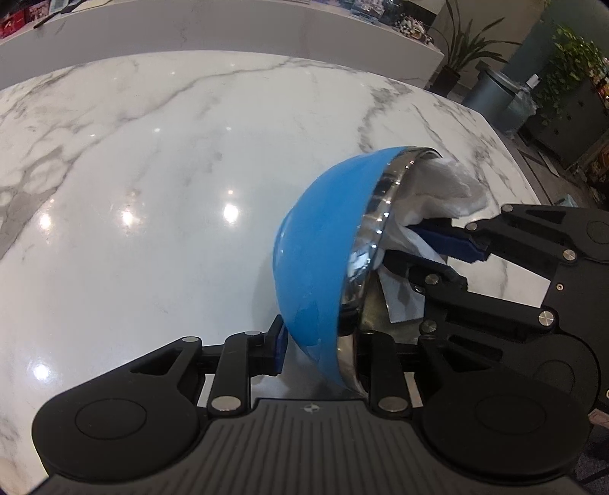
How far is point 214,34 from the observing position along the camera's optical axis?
0.918 metres

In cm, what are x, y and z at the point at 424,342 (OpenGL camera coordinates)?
(4.0, -3.1, -8.9)

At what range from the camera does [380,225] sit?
8.4cm

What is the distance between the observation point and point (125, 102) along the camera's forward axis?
0.227m

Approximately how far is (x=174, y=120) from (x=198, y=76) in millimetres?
96

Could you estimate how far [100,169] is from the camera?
0.186 m

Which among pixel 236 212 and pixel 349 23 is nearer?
pixel 236 212

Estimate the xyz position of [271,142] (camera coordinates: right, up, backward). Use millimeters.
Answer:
(-36, 104, -252)

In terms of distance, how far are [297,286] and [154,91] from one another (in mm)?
294

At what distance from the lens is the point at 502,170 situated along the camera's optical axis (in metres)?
0.405

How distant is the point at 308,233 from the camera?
104mm

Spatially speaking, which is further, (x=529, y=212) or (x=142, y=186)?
(x=142, y=186)

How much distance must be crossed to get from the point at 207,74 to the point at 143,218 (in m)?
0.221

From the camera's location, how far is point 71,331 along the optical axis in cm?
12.9

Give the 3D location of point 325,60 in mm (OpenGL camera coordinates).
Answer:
(76, 946, -1160)

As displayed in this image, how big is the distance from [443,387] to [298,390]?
119 mm

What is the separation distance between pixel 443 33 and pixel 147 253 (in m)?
1.929

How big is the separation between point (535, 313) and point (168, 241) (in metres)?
0.215

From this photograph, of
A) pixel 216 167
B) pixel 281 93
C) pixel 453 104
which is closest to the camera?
pixel 216 167

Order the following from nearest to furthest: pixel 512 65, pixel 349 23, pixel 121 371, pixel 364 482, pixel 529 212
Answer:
pixel 364 482 < pixel 121 371 < pixel 529 212 < pixel 349 23 < pixel 512 65

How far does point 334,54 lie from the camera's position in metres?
1.135

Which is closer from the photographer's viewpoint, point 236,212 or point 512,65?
point 236,212

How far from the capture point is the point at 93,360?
0.128 meters
